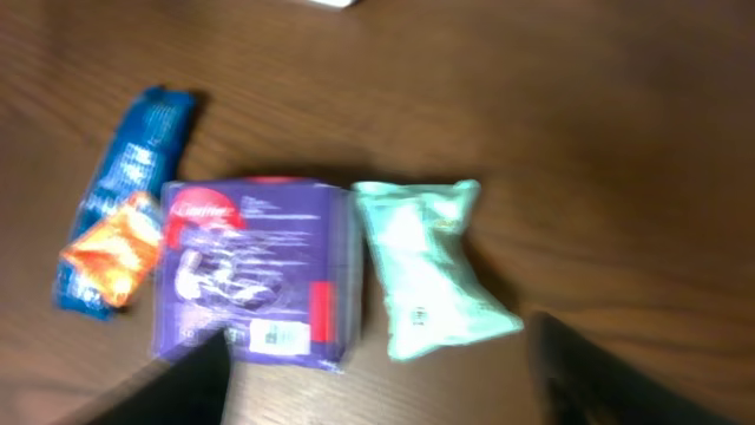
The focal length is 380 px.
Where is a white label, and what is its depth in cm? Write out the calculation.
Pixel: (278, 338)
Edges: (251, 336), (310, 339)
Size in the image = √((310 − 251)² + (339 − 336)²) = 59 px
Real size ≈ 3.8 cm
Depth = focal length × real size ÷ size in the image = 380 × 3.8 ÷ 59 = 24.5 cm
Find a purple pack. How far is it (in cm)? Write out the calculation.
Pixel: (261, 267)
Edges: (254, 361), (266, 179)
Size in the image = √((266 − 254)² + (361 − 179)²) = 182 px
Real size ≈ 11.6 cm
Depth = focal length × real size ÷ size in the image = 380 × 11.6 ÷ 182 = 24.2 cm
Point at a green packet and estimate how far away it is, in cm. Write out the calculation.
Pixel: (444, 311)
Edges: (423, 186), (456, 344)
Size in the image = √((456 − 423)² + (344 − 186)²) = 161 px
Real size ≈ 10.7 cm
Depth = focal length × real size ÷ size in the image = 380 × 10.7 ÷ 161 = 25.3 cm
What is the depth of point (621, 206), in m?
0.269
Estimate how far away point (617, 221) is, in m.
0.268
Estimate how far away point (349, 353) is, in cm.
28.5
